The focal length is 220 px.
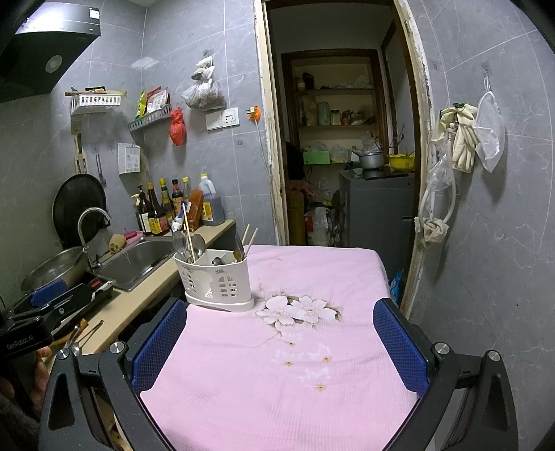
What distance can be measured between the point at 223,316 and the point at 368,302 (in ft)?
1.12

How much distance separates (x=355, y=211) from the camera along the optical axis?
1.32m

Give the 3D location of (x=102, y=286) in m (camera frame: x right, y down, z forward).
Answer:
(-0.509, 0.168, 0.480)

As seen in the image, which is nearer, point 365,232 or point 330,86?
point 365,232

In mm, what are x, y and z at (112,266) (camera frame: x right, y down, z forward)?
(-736, 173, 780)

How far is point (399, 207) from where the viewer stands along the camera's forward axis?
126.7 centimetres

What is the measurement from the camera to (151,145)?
108.7 centimetres

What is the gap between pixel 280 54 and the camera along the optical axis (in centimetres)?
178.7

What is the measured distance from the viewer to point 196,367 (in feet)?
1.08

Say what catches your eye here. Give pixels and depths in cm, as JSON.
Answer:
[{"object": "table", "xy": [305, 397], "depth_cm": 26.4}, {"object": "white slotted utensil caddy", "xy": [216, 282], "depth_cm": 46.5}]

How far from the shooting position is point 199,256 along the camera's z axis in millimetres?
526

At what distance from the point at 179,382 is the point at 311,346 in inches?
10.02

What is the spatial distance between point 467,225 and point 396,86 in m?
1.42

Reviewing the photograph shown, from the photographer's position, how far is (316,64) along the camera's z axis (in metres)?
1.85

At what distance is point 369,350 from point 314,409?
0.505 feet

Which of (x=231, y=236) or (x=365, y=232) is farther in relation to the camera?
(x=365, y=232)

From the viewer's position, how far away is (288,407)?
0.25 meters

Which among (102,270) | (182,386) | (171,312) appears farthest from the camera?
(102,270)
